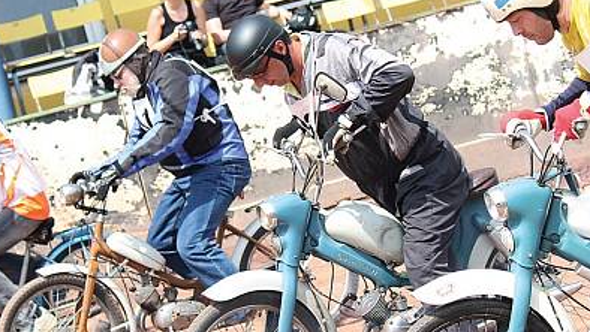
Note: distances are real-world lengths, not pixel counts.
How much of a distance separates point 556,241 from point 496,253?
3.87ft

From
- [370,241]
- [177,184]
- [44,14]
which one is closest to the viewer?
[370,241]

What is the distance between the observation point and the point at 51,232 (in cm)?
1059

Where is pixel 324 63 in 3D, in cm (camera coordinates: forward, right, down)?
(718, 12, -43)

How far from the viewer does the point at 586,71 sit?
660 cm

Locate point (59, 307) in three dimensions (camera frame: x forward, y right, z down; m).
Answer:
(9.75, -1.34, 0.80)

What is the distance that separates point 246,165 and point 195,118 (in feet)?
1.53

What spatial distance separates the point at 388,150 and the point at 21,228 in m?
3.69

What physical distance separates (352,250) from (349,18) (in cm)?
987

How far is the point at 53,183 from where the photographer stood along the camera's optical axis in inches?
550

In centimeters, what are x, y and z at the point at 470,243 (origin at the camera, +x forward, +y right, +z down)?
(743, 76, 33)

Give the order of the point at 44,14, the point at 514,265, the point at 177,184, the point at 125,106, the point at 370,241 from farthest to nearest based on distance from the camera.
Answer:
1. the point at 44,14
2. the point at 125,106
3. the point at 177,184
4. the point at 370,241
5. the point at 514,265

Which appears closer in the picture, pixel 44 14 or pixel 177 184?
pixel 177 184

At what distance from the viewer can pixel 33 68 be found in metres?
17.7

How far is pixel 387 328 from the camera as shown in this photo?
7.36m

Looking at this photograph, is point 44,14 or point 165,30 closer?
point 165,30

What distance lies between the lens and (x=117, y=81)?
925cm

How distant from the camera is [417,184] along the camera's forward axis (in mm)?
7234

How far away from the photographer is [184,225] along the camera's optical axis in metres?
9.53

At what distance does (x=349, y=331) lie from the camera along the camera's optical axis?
31.8ft

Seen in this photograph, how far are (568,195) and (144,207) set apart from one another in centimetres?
803

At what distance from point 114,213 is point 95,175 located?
4.71 m

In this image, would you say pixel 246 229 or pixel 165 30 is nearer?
pixel 246 229
